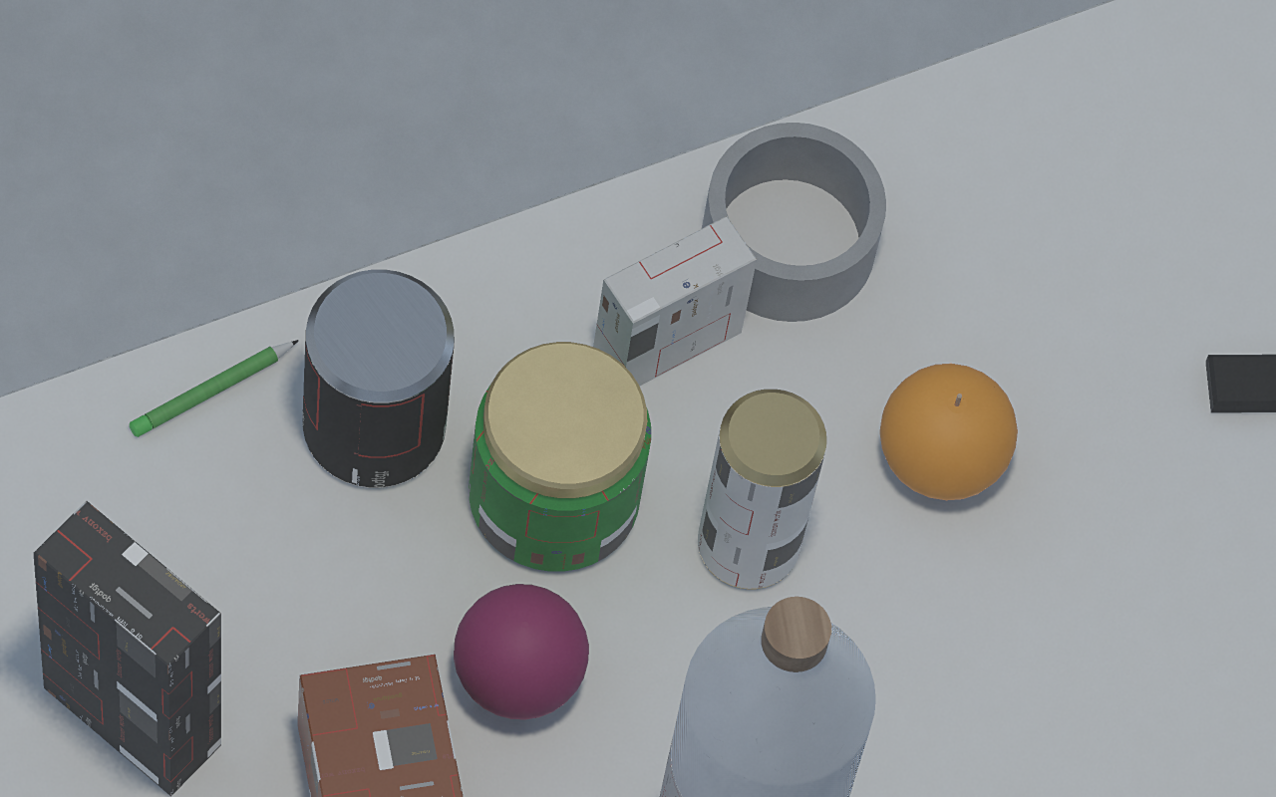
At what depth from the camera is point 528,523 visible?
8.348 ft

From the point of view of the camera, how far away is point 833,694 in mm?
2288

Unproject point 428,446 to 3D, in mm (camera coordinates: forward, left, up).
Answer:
(2588, 107, -25)

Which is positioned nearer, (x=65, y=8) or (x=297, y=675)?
(x=297, y=675)

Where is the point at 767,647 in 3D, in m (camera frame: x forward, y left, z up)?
(2.256, -0.057, -0.110)

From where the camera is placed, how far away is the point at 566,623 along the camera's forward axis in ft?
8.268

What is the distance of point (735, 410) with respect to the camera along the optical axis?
8.187 feet

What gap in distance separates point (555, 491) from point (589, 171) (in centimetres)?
104.2

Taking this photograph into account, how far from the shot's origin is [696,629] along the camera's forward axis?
258.9 cm

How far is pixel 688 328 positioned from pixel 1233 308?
30.0 cm

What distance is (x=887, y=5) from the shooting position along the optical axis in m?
3.610

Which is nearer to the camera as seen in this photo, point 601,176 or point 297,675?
point 297,675

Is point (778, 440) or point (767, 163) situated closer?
point (778, 440)

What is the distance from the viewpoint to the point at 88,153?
11.518 ft

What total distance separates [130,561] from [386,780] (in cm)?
17.5

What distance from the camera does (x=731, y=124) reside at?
3.559m

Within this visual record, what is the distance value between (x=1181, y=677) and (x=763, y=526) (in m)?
0.241
